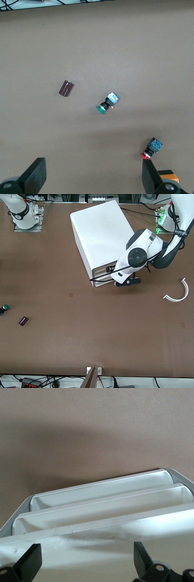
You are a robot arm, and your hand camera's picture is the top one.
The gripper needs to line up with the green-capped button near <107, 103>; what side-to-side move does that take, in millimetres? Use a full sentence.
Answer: Seen from the wrist camera, the green-capped button near <107, 103> is offset from the fingertips by 17mm to the right.
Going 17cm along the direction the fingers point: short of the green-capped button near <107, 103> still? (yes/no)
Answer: Yes
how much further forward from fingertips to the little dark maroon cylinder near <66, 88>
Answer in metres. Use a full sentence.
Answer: The forward distance from the fingertips along the tool axis to the little dark maroon cylinder near <66, 88> is 0.403m.
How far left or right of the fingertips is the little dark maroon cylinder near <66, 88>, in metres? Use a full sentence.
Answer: In the left-right direction, the little dark maroon cylinder near <66, 88> is displaced from the claw by 0.122m to the left.
